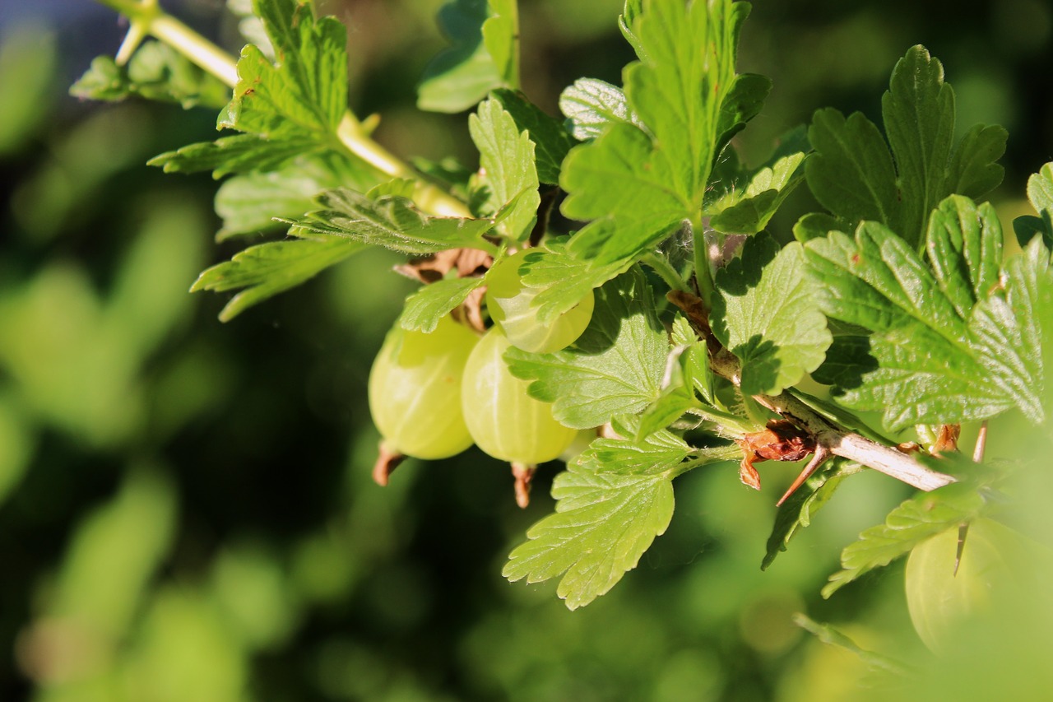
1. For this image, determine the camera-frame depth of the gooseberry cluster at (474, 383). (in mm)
202
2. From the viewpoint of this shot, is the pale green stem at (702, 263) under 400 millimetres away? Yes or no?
yes
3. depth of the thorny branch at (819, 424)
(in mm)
181
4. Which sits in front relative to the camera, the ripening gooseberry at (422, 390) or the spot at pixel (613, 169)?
spot at pixel (613, 169)
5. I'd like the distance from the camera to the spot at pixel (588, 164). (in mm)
156
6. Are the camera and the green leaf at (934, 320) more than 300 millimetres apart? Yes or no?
no
